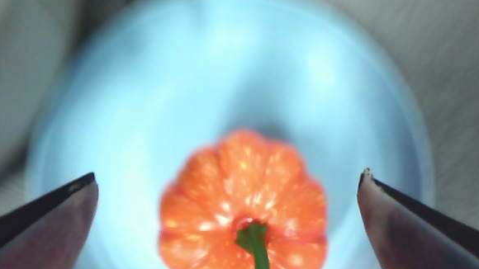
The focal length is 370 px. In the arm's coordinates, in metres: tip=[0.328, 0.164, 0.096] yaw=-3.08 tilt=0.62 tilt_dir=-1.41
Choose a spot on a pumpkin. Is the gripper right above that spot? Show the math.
Pumpkin: at (242, 216)
Going straight down, the gripper lands at: (232, 185)
Gap right in the picture ≈ 0.004 m
Gap up in the picture ≈ -0.012 m
Picture right, in the arm's axes = (cos(yaw), sin(yaw)) = (cos(-3.08), sin(-3.08)) = (-0.998, -0.062)
Picture up, in the arm's axes = (-sin(yaw), cos(yaw)) = (0.062, -0.998)
Move = gap right × picture right + gap up × picture up = 0.004 × (-0.998, -0.062) + (-0.012) × (0.062, -0.998) = (-0.005, 0.012) m
Target = tip + move = (0.328, 0.164) + (-0.005, 0.012) = (0.323, 0.176) m
Distance to move = √((-0.005)² + 0.012²) = 0.013 m
Lined up (within 0.02 m)? 0.013 < 0.02, so yes
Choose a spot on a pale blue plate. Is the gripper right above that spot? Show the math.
Pale blue plate: at (206, 63)
Going straight down, the gripper lands at: (232, 185)
Gap right in the picture ≈ -0.020 m
Gap up in the picture ≈ 0.073 m
Picture right, in the arm's axes = (cos(yaw), sin(yaw)) = (cos(-3.08), sin(-3.08)) = (-0.998, -0.062)
Picture up, in the arm's axes = (-sin(yaw), cos(yaw)) = (0.062, -0.998)
Move = gap right × picture right + gap up × picture up = -0.020 × (-0.998, -0.062) + 0.073 × (0.062, -0.998) = (0.024, -0.072) m
Target = tip + move = (0.328, 0.164) + (0.024, -0.072) = (0.352, 0.092) m
Distance to move = √(0.024² + (-0.072)²) = 0.076 m
Lined up (within 0.02 m)? 0.076 ≥ 0.02, so no
